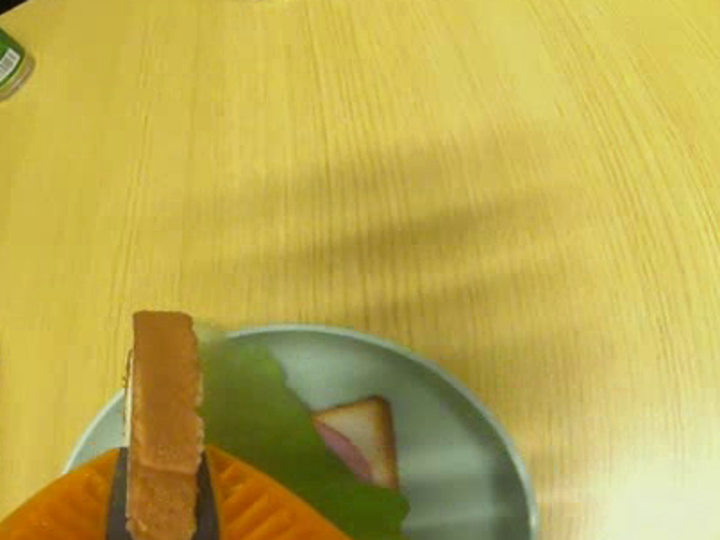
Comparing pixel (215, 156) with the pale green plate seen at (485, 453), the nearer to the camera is the pale green plate seen at (485, 453).
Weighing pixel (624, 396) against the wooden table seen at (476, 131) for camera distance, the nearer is pixel (624, 396).
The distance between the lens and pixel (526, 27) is 31.2 centimeters.
